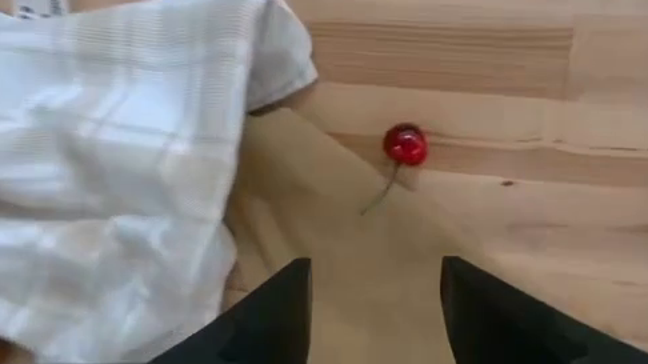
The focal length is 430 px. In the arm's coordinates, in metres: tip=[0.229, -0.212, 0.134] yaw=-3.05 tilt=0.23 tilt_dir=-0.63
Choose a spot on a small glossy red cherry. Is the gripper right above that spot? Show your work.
Small glossy red cherry: pixel (404, 146)
Where the gripper would land: (403, 180)
Gap right in the picture ≈ 0.000 m
Gap up in the picture ≈ 0.021 m
Picture right, in the arm's axes = (cos(yaw), sin(yaw)) = (cos(-3.05), sin(-3.05)) = (-0.996, -0.091)
Picture up, in the arm's axes = (-sin(yaw), cos(yaw)) = (0.091, -0.996)
Move = gap right * picture right + gap up * picture up = 0.000 * (-0.996, -0.091) + 0.021 * (0.091, -0.996) = (0.002, -0.021) m
New position = tip + move = (0.229, -0.212) + (0.002, -0.021) = (0.231, -0.233) m
Distance to move = sqrt(0.002^2 + (-0.021)^2) = 0.021 m
Lined up (within 0.02 m)? 0.021 >= 0.02, so no
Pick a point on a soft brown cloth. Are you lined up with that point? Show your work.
Soft brown cloth: pixel (360, 292)
Where the gripper would land: (403, 180)
Gap right in the picture ≈ -0.022 m
Gap up in the picture ≈ -0.065 m
Picture right, in the arm's axes = (cos(yaw), sin(yaw)) = (cos(-3.05), sin(-3.05)) = (-0.996, -0.091)
Picture up, in the arm's axes = (-sin(yaw), cos(yaw)) = (0.091, -0.996)
Move = gap right * picture right + gap up * picture up = -0.022 * (-0.996, -0.091) + (-0.065) * (0.091, -0.996) = (0.016, 0.067) m
New position = tip + move = (0.229, -0.212) + (0.016, 0.067) = (0.245, -0.145) m
Distance to move = sqrt(0.016^2 + 0.067^2) = 0.069 m
Lined up (within 0.02 m)? 0.069 >= 0.02, so no
